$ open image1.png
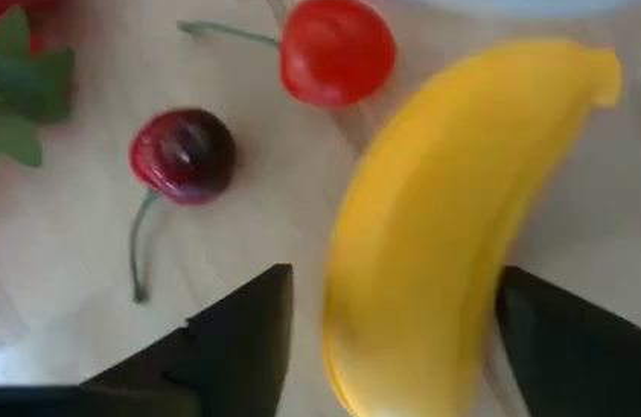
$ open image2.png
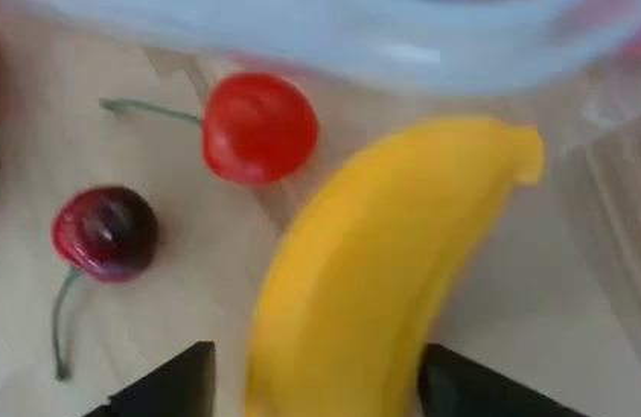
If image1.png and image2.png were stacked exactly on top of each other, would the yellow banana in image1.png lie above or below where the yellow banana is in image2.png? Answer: above
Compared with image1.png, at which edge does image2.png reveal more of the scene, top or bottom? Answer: top
